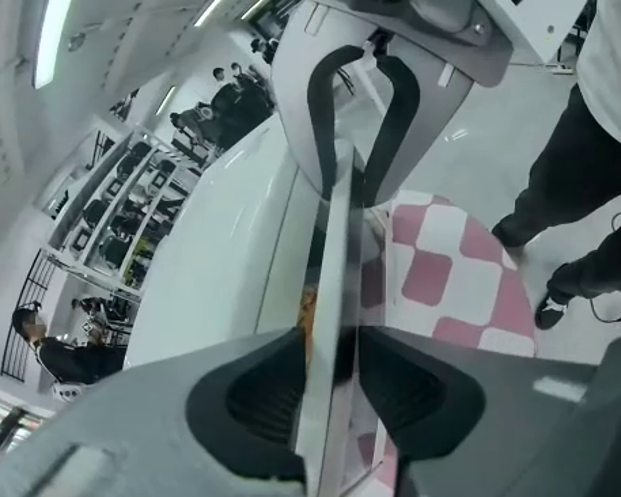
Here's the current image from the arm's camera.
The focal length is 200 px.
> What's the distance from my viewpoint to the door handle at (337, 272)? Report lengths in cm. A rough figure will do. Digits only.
11
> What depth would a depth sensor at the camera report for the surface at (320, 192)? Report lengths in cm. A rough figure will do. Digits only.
13
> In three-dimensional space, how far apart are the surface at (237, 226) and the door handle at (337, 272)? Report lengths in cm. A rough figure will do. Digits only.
8
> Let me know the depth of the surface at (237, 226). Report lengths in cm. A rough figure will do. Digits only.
14
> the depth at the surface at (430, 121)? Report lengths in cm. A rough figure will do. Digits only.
8
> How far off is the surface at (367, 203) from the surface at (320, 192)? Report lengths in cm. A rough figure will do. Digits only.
3
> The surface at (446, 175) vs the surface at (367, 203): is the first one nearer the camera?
Nope
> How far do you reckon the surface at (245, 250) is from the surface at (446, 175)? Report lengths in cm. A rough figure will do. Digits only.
132
